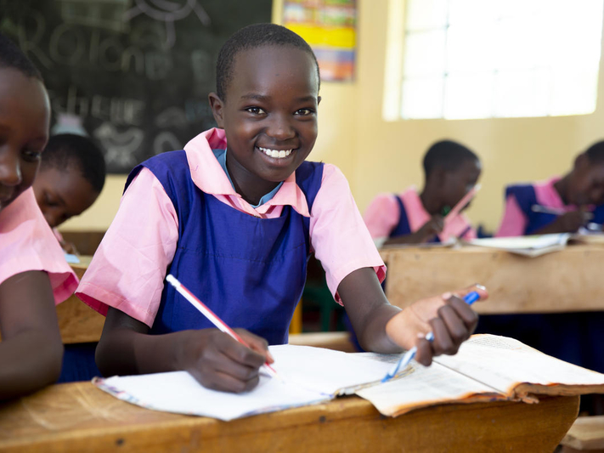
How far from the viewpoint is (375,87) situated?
509 centimetres

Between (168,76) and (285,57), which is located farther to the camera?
(168,76)

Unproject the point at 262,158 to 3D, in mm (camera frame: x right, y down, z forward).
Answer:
(-77, -132, 1245)

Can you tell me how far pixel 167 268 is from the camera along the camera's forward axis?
1214 millimetres

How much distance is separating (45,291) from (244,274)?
385mm

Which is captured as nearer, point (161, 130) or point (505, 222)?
point (505, 222)

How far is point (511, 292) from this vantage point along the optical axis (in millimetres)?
2265

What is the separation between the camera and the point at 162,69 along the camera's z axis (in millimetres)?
4557

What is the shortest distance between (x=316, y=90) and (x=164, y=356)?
0.58 m

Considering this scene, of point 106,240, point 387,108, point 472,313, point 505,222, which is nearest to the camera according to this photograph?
point 472,313

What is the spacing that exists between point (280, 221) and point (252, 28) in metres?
0.39

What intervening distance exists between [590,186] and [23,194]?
2.89 metres

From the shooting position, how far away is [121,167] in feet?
14.8

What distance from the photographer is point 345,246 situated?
1246 millimetres

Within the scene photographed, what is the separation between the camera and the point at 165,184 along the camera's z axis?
119cm

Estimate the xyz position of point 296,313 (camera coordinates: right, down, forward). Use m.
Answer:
(-0.02, 0.42, 3.13)

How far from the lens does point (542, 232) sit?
3.18 meters

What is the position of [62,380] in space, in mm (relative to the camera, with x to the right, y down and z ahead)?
(-595, 382, 1597)

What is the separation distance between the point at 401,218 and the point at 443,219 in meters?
0.27

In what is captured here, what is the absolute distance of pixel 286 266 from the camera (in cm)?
127

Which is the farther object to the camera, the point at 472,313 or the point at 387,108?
the point at 387,108

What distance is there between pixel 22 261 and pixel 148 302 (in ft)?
0.85

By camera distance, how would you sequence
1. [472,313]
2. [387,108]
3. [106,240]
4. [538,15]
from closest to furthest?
[472,313] → [106,240] → [538,15] → [387,108]
